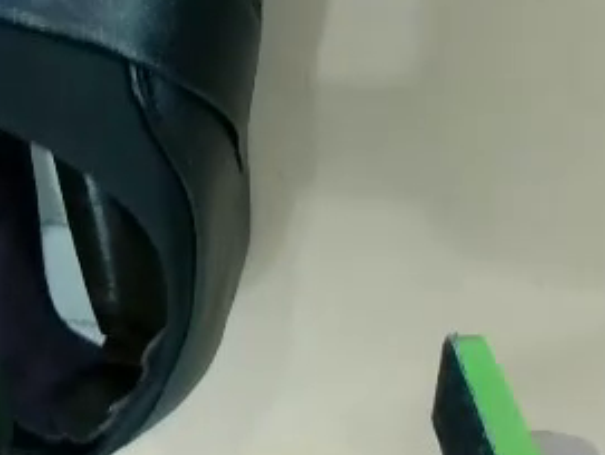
- i need the depth for the spot at pixel (512, 146)
- 22.0 centimeters
- Figure out whether the spot at pixel (420, 119) or the spot at pixel (197, 65) is nearer the camera.
- The spot at pixel (197, 65)
- Any idea how far the spot at pixel (239, 373) is from the spot at pixel (277, 239)?
- 6.0 centimeters
